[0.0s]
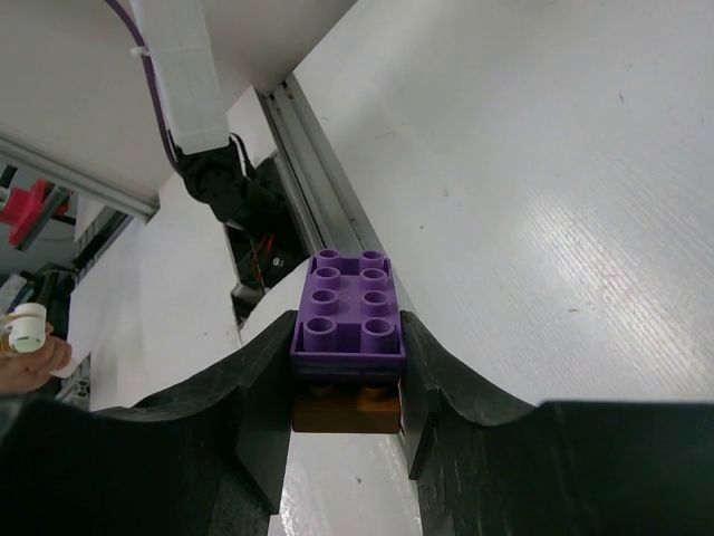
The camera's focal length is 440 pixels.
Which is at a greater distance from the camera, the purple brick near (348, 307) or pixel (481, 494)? the purple brick near (348, 307)
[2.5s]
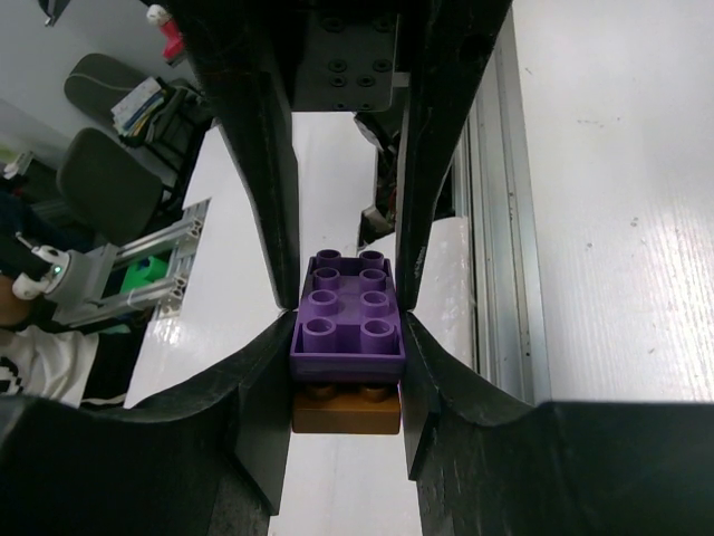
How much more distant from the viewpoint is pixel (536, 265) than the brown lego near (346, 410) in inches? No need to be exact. 11 in
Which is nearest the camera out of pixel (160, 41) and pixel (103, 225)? pixel (103, 225)
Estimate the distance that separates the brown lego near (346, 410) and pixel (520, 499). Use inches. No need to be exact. 3 in
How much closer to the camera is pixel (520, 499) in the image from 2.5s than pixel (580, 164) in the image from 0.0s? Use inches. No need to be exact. 12 in
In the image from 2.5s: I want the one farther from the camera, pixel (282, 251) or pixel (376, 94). pixel (376, 94)
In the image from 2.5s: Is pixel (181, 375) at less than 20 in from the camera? no
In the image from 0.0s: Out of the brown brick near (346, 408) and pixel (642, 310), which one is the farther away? pixel (642, 310)
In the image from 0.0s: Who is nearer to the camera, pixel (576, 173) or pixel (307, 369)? pixel (307, 369)
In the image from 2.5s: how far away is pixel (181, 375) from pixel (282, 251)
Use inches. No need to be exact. 24 in
